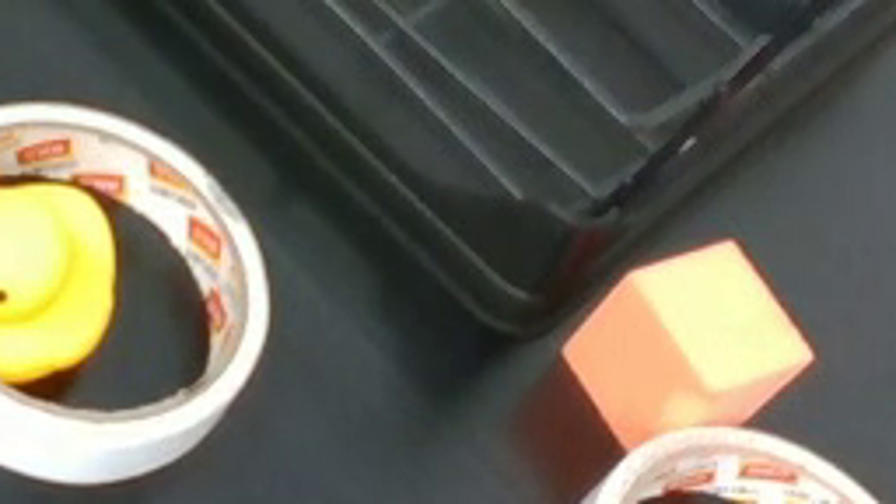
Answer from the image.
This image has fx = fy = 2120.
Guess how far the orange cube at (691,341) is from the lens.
It's 0.511 m away.
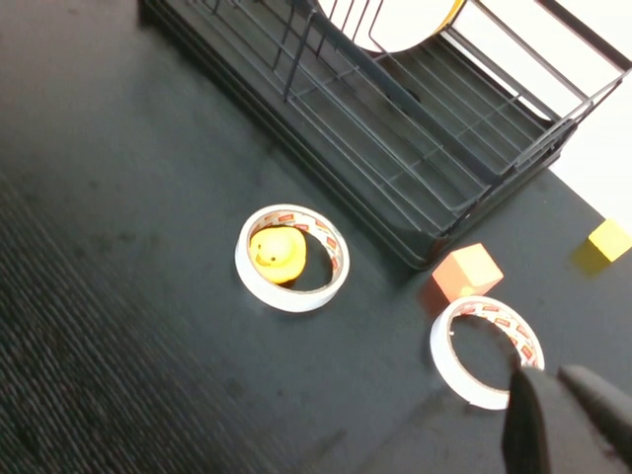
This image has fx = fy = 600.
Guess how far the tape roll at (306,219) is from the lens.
It's 0.510 m away.
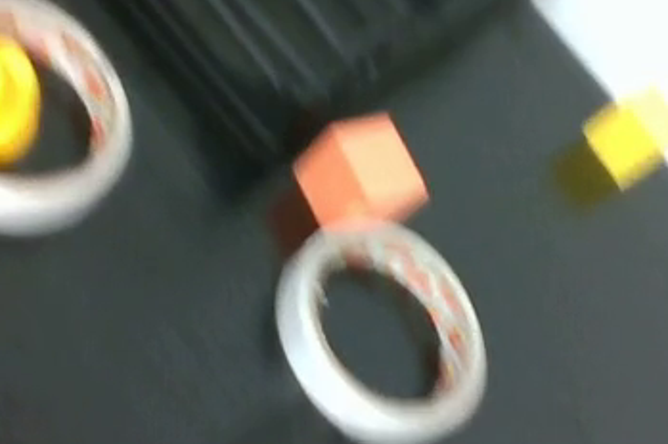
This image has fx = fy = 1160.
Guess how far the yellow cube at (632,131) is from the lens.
It's 0.652 m away.
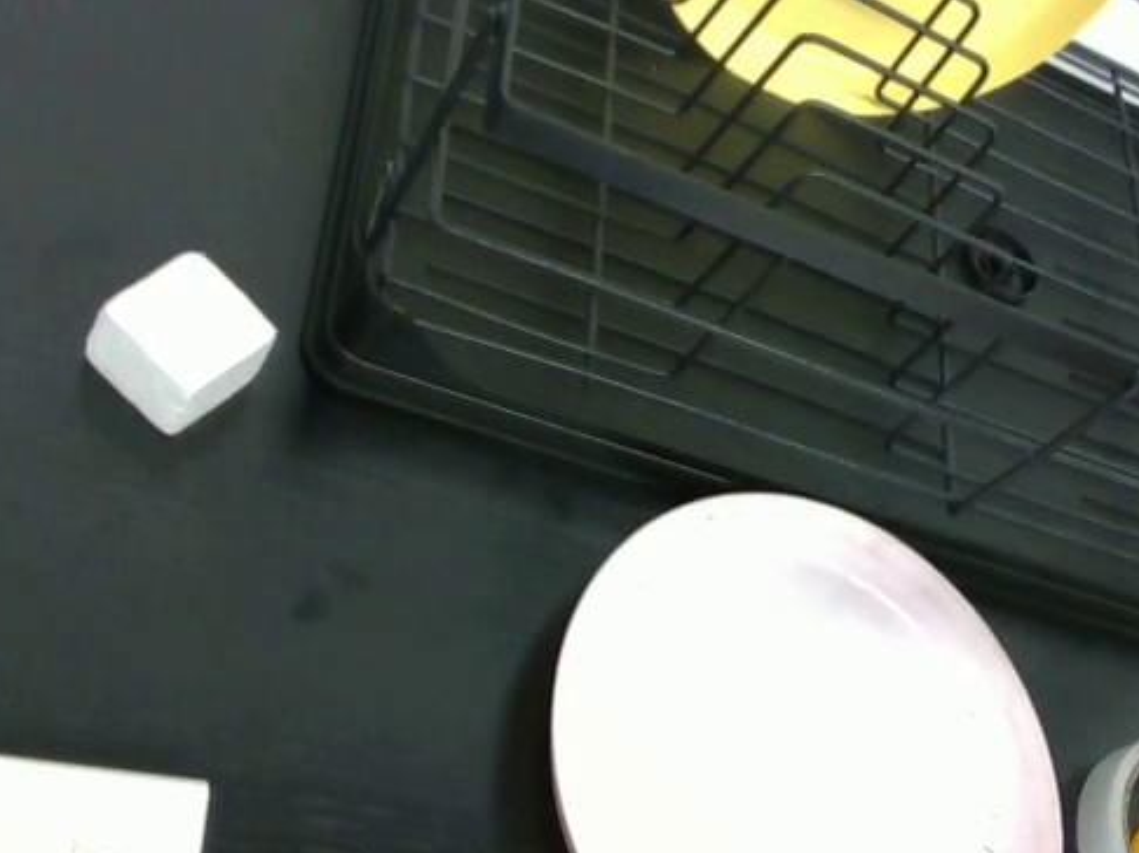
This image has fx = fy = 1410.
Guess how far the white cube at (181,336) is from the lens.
It's 0.411 m away.
